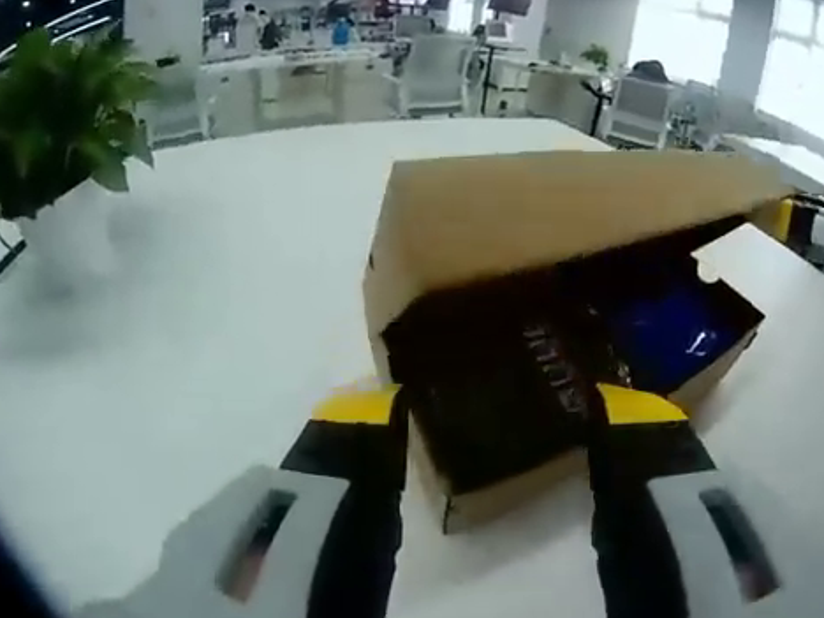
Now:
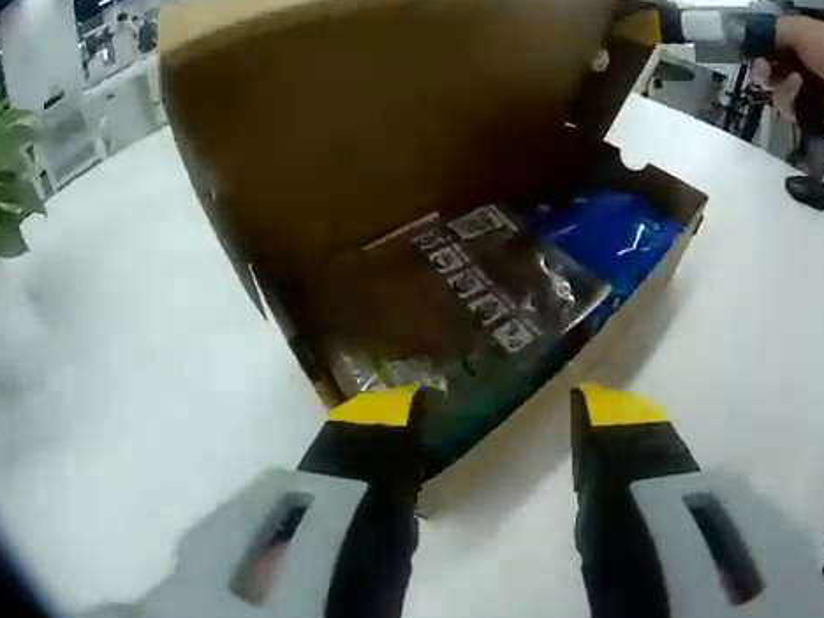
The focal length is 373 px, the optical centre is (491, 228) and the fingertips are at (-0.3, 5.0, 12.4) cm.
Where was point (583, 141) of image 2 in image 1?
[676, 254]
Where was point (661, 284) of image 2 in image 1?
[709, 385]
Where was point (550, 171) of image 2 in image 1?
[639, 271]
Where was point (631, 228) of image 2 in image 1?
[693, 332]
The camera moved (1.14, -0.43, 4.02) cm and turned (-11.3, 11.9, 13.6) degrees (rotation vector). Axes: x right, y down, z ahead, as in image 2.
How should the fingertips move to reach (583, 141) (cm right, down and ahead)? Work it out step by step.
Same point in image 1: (676, 254)
Lens distortion: too large to triangulate
Depth ≈ 32.7 cm
Right of the camera ≈ 8.5 cm
Down from the camera ≈ -7.9 cm
From the fingertips = (right, down, depth) - fingertips = (8.5, -7.9, 32.7) - (-0.3, 5.0, 12.4) = (8.8, -12.9, 20.3) cm
If I closed now, would that point be between the fingertips? no
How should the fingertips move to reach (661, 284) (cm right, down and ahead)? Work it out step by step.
Same point in image 1: (709, 385)
Lens distortion: too large to triangulate
Depth ≈ 27.1 cm
Right of the camera ≈ 13.4 cm
Down from the camera ≈ 4.4 cm
From the fingertips = (right, down, depth) - fingertips = (13.4, 4.4, 27.1) - (-0.3, 5.0, 12.4) = (13.7, -0.6, 14.7) cm
If I closed now, would that point be between the fingertips? no
